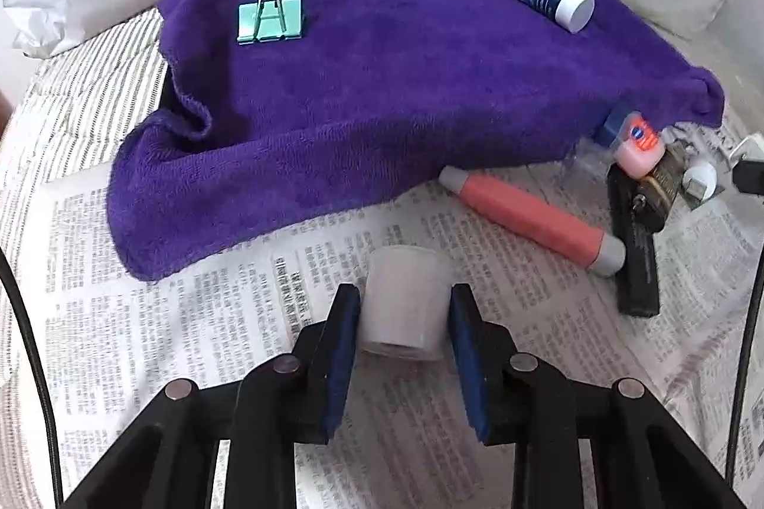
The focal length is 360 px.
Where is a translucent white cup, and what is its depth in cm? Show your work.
Position in the image: (405, 300)
Endpoints: (362, 293), (448, 310)
Apparent size = √((448 − 362)² + (310 − 293)²) = 88 px
Physical size ≈ 2.6 cm
Distance from the camera = focal length × physical size / apparent size = 360 × 2.6 / 88 = 10.6 cm
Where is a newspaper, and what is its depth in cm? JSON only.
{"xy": [202, 324], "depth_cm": 11.6}
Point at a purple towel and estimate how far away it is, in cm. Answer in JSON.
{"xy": [408, 76], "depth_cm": 19.0}
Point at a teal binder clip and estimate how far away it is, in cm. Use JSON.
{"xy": [271, 20], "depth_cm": 19.6}
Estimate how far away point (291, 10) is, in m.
0.197
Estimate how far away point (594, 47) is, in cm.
23.8
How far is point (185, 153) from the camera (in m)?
0.122
